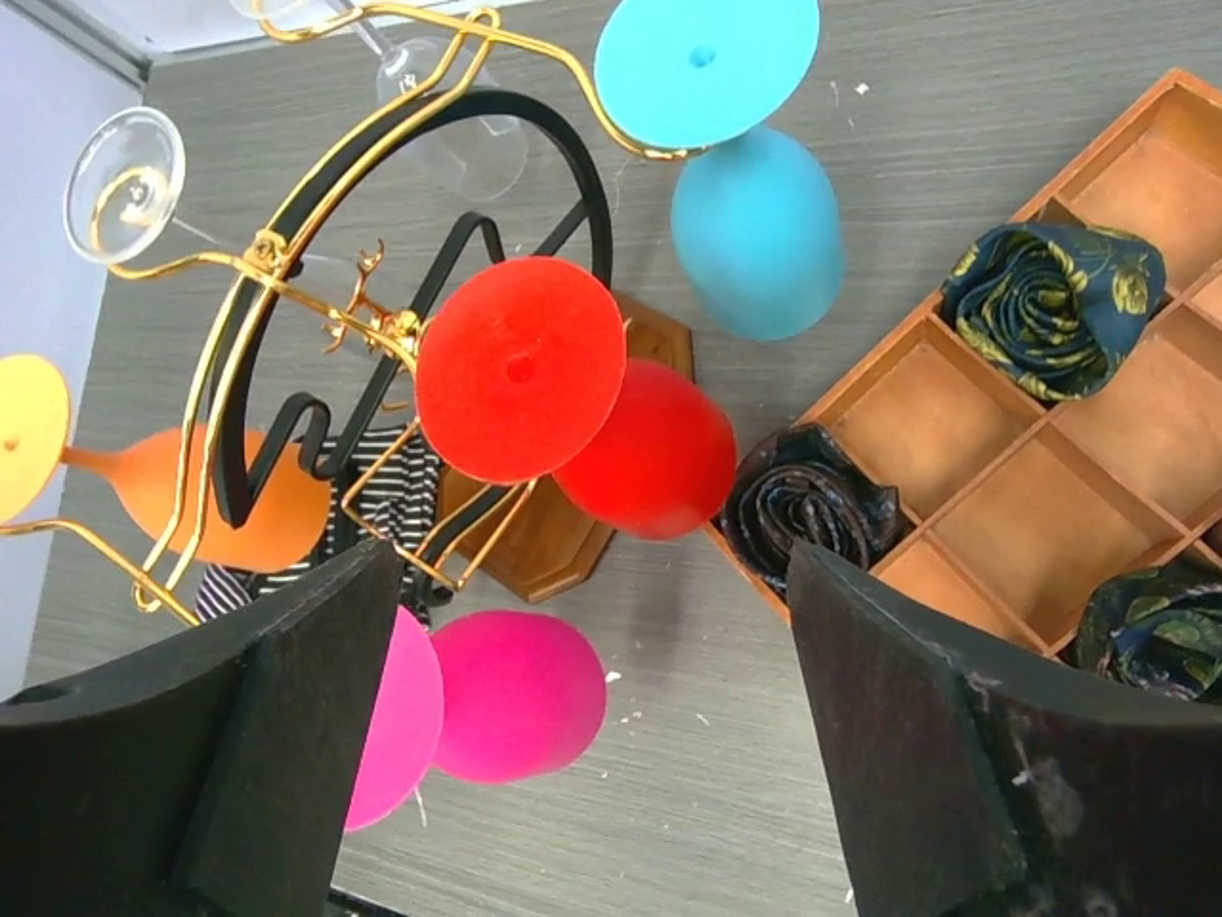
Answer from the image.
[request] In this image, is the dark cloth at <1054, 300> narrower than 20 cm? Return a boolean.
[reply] True
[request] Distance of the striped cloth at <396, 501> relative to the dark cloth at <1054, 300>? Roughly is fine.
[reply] Roughly 44 cm.
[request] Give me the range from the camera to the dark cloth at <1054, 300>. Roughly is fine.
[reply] Roughly 40 cm.
